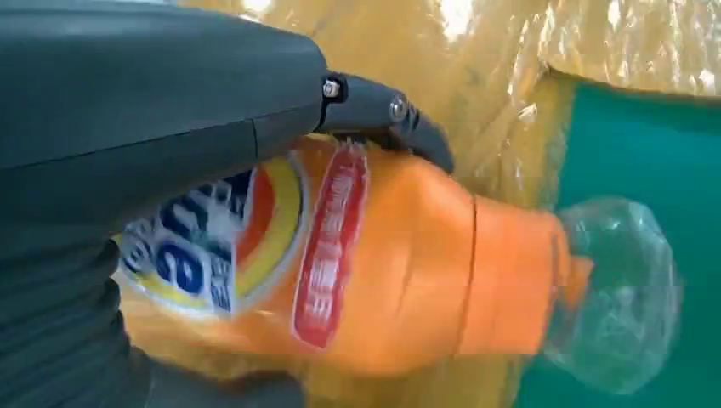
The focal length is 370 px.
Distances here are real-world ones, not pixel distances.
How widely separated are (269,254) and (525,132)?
0.455 feet

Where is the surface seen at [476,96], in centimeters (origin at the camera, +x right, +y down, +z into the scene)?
(5.8, -5.8, 19.2)

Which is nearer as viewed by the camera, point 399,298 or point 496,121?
point 399,298

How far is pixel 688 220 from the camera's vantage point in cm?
15.3

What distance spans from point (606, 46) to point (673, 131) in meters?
0.057

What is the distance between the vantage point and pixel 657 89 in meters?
0.178

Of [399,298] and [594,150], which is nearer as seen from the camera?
[399,298]

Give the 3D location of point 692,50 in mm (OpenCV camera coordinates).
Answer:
(167, -80, 185)

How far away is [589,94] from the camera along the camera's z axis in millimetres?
185

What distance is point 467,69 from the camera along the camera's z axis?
0.199 metres

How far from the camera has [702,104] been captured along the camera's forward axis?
0.574ft

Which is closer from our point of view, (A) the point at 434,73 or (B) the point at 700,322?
(B) the point at 700,322

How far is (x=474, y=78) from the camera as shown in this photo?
7.73 inches

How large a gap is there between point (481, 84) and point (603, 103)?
0.061 metres

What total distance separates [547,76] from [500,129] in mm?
43

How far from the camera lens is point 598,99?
0.183 metres

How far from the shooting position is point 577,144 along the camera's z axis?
0.571 feet

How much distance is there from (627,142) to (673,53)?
60mm

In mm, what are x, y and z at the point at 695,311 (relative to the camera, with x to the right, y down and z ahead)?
(125, 40, 137)

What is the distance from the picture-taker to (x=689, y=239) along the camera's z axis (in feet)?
0.489

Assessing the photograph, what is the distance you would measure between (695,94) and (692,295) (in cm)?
10.2
